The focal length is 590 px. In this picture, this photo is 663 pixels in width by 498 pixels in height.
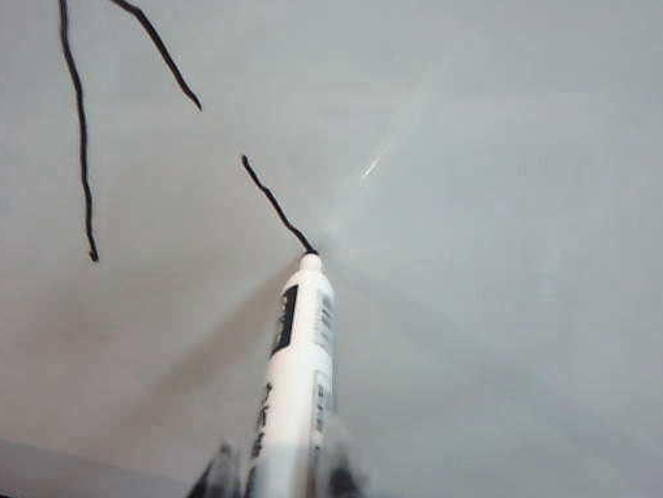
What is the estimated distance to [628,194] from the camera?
0.15 metres

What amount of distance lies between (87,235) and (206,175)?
60mm

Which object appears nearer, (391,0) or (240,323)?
(391,0)

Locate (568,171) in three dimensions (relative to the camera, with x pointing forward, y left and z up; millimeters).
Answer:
(148, -60, 20)

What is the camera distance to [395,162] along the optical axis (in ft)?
0.53

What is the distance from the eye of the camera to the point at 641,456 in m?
0.20

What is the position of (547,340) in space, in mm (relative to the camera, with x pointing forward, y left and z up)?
(183, -66, -28)

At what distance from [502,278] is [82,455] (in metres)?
0.25

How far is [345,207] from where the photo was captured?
17.4 centimetres

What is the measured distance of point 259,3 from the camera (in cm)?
14.5

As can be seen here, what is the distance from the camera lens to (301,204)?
0.18 m

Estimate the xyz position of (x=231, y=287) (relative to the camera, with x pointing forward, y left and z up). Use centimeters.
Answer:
(20.8, 3.5, -1.3)

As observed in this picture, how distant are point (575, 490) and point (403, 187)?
5.52 inches

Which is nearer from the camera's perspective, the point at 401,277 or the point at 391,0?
the point at 391,0

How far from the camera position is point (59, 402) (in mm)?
289

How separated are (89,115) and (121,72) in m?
0.02

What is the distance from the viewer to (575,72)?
0.440 feet

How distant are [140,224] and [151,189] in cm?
1.7

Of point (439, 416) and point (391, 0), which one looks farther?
point (439, 416)

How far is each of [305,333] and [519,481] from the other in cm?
14.3

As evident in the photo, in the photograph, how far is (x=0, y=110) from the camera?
0.19 meters
